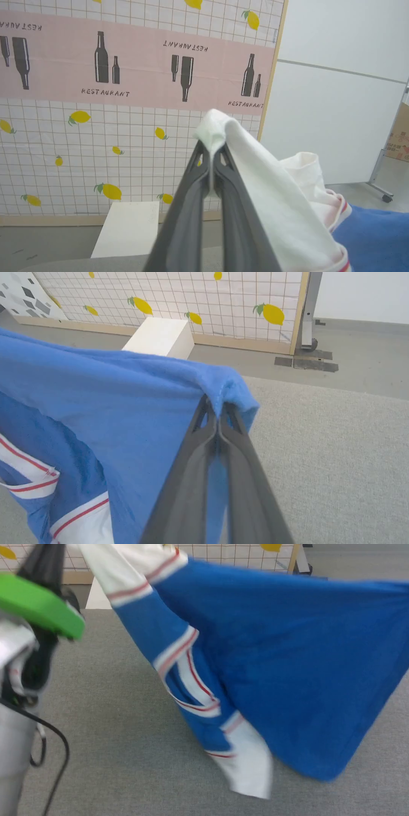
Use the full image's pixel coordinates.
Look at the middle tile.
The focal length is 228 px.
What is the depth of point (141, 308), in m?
1.082
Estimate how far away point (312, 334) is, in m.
1.051
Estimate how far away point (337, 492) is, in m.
0.320
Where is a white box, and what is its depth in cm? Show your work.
Pixel: (160, 337)
Endpoints: (135, 332), (193, 340)
Span in the image = √((193 − 135)² + (340 − 332)²) = 59 px
Actual span ≈ 27.4 cm
Distance from the camera = focal length × actual span / span in the image = 228 × 27.4 / 59 = 105.9 cm
